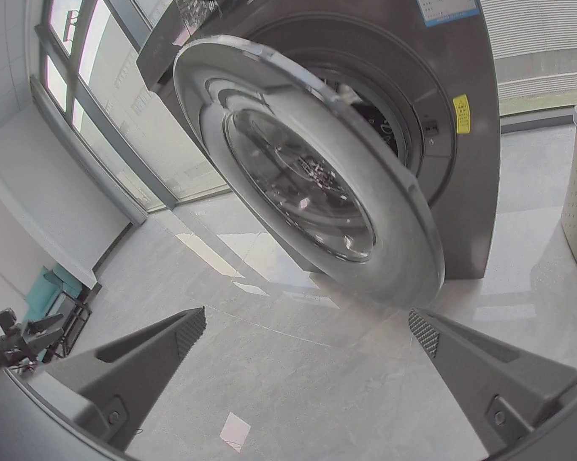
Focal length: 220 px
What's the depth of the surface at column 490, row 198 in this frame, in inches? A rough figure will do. 11 inches
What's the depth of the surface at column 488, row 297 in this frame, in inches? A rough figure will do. 17 inches
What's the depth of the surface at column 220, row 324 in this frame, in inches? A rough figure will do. 35 inches
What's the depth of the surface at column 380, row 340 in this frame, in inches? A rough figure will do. 21 inches
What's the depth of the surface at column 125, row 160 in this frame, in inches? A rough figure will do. 78 inches
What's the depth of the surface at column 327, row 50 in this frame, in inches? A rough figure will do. 9 inches
